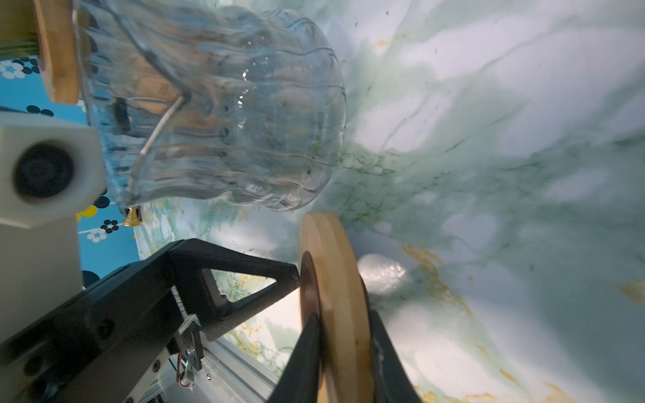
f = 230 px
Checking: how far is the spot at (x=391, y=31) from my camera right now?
10.9 centimeters.
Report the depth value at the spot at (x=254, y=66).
9.0 centimeters.
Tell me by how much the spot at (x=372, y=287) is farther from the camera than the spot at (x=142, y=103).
5.8 centimeters.
